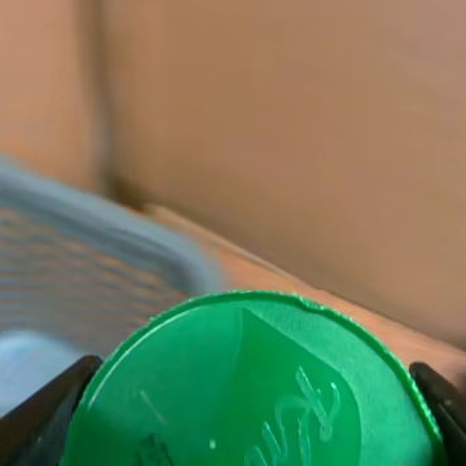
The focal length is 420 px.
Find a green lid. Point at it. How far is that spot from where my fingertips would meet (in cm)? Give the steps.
Where the fingertips would meet: at (248, 383), depth ≈ 9.5 cm
Green lid: at (253, 382), depth ≈ 7.4 cm
Ahead = object depth − fingertip depth = 7.4 − 9.5 = -2.1 cm
Right of the fingertips ≈ 0.1 cm
Down from the fingertips ≈ -0.8 cm
Distance = √(ahead² + right² + down²) = √((-2.1)² + 0.1² + (-0.8)²) = 2.2 cm
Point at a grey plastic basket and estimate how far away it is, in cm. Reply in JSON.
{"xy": [5, 273], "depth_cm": 42.8}
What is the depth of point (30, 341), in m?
0.507
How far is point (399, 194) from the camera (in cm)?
52.5
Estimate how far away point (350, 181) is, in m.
0.544
